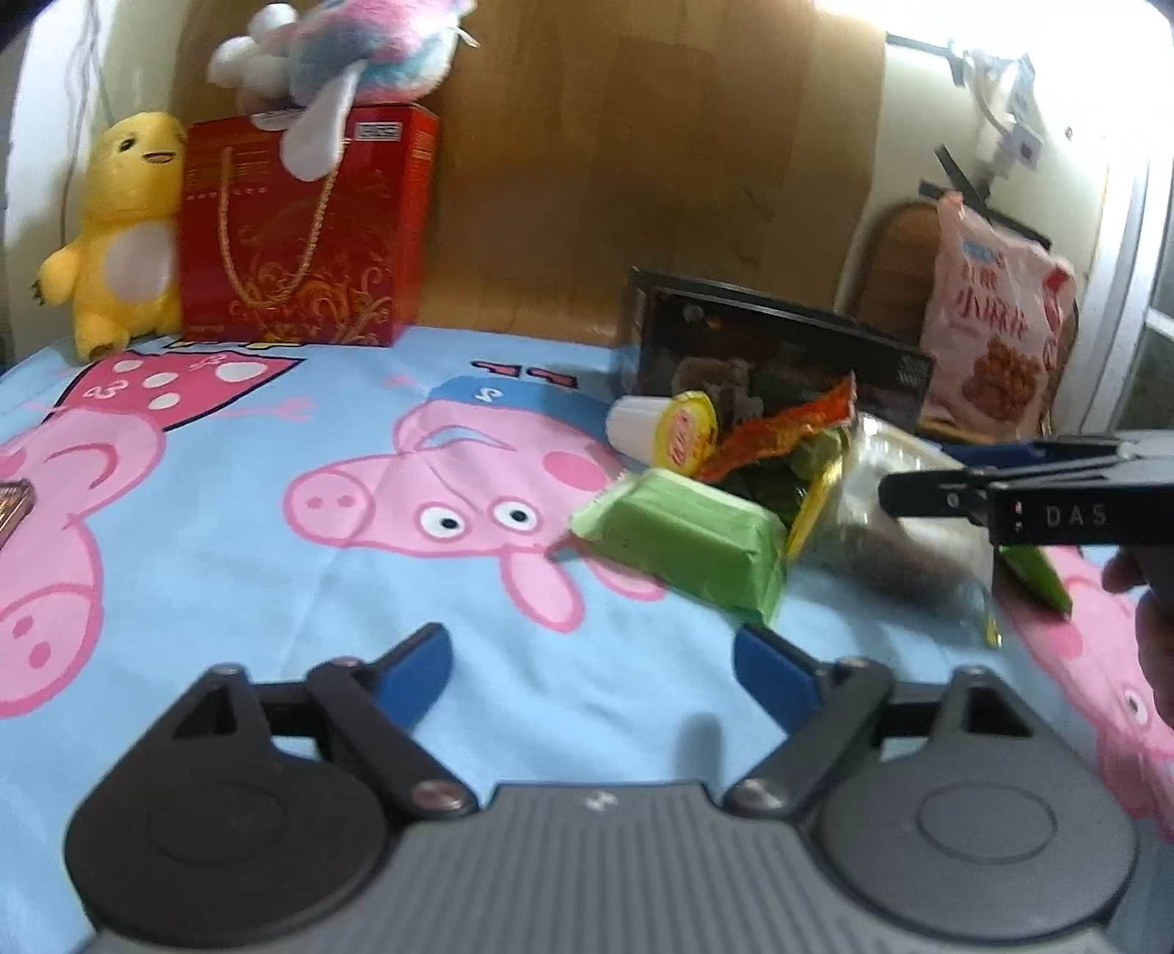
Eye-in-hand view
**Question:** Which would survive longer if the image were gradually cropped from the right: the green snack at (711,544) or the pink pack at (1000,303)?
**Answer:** the green snack

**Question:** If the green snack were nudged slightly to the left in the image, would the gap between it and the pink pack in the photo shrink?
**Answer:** no

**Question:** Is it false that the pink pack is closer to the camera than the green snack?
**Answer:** yes

